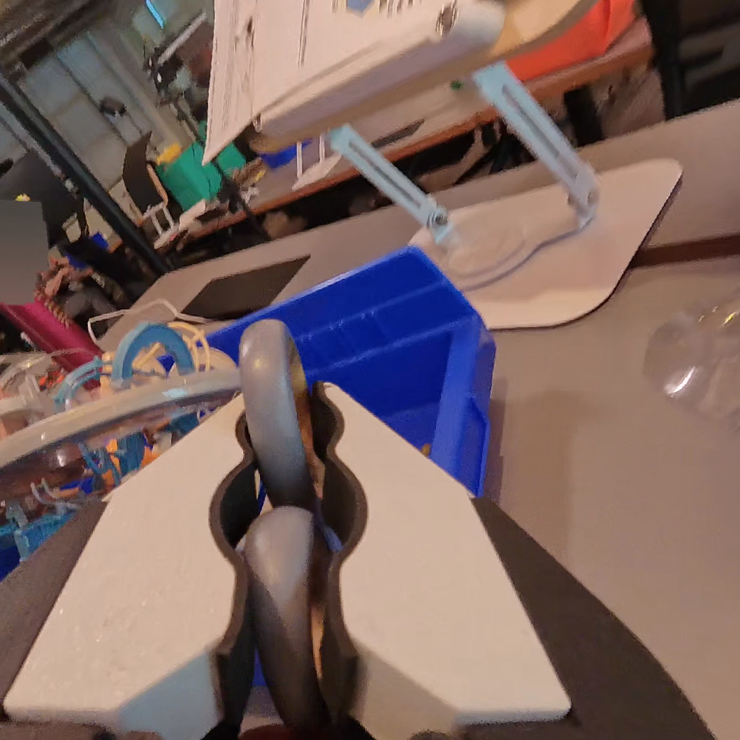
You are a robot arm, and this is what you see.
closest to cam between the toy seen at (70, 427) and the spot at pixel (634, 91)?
the toy seen at (70, 427)
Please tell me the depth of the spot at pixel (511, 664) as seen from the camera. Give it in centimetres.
about 6.7 centimetres
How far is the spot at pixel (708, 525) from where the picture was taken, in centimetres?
about 23.4 centimetres
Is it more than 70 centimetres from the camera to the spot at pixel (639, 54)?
yep
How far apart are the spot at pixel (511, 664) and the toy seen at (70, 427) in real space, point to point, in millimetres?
about 194 millimetres
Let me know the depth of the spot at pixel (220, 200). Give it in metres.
about 3.093 metres
